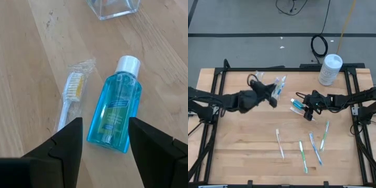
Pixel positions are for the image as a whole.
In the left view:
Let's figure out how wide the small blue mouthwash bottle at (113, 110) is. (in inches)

Approximately 1.4 in

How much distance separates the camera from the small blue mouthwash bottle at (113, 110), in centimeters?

Approximately 14.3 cm

